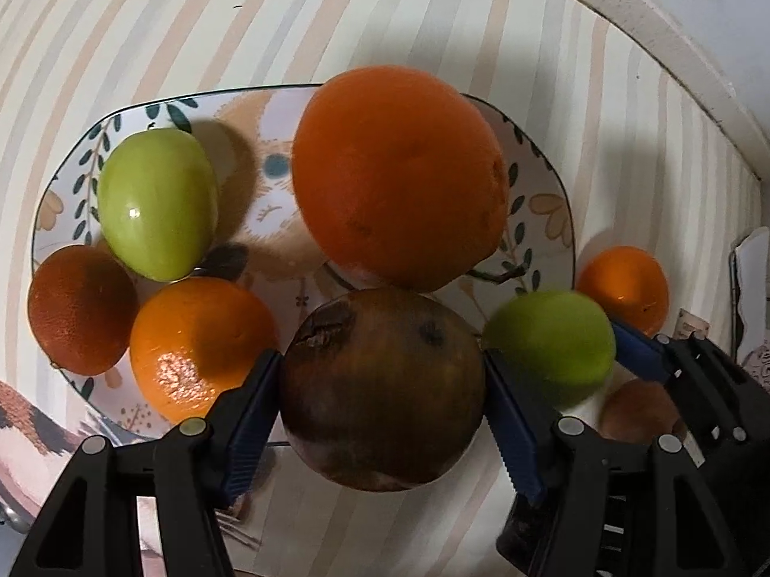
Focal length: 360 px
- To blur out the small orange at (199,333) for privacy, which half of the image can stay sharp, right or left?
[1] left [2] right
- [2]
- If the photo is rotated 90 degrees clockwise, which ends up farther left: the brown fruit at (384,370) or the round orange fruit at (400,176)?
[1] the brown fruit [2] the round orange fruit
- [1]
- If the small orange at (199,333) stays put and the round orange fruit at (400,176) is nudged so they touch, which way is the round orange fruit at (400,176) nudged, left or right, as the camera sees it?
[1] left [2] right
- [1]
